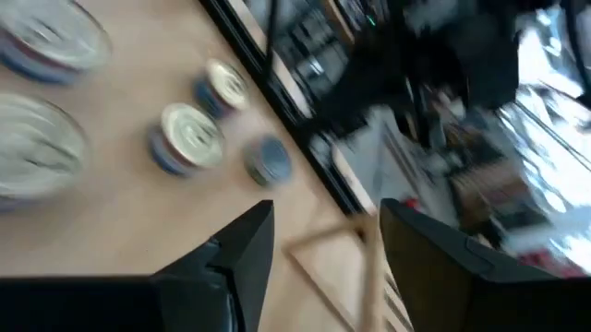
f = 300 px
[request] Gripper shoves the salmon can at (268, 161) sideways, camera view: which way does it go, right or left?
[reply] left
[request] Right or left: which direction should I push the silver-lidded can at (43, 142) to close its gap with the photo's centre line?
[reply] right
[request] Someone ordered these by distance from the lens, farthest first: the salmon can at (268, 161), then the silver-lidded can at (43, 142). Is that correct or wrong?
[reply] correct
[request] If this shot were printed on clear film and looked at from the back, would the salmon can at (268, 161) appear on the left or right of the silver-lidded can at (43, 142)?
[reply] left
